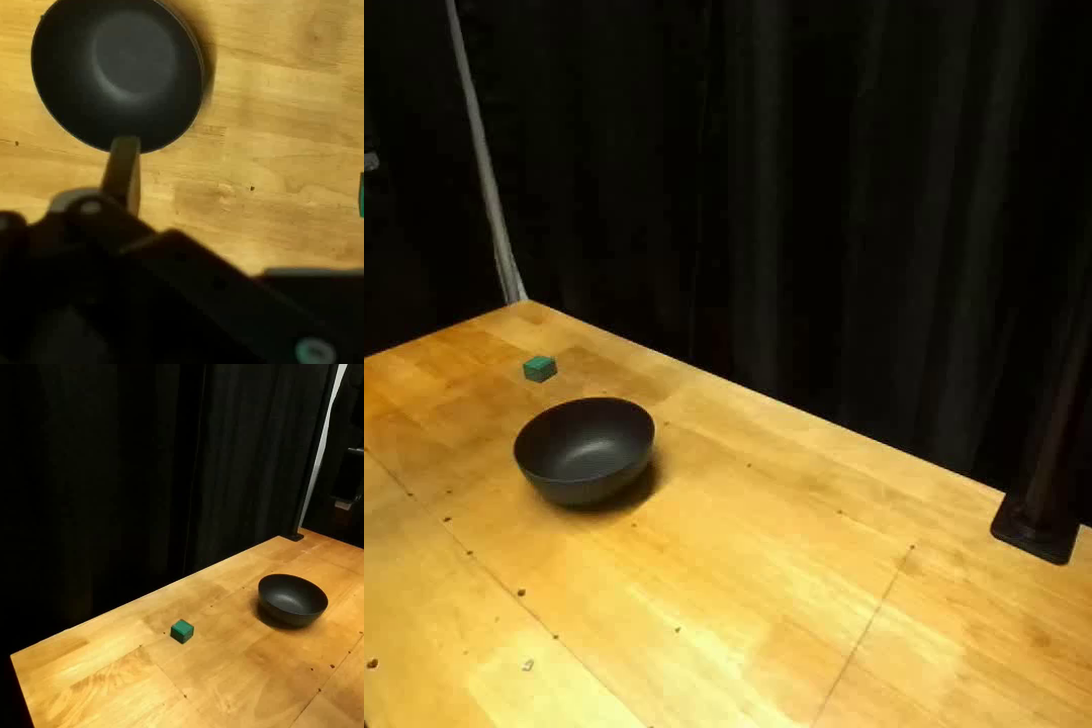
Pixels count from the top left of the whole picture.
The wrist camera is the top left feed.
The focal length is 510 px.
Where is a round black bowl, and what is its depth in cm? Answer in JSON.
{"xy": [121, 65], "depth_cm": 55.2}
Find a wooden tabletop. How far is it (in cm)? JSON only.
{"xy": [283, 55], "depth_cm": 50.9}
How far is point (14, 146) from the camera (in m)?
0.64
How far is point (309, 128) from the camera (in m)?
0.53
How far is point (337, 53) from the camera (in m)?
0.50
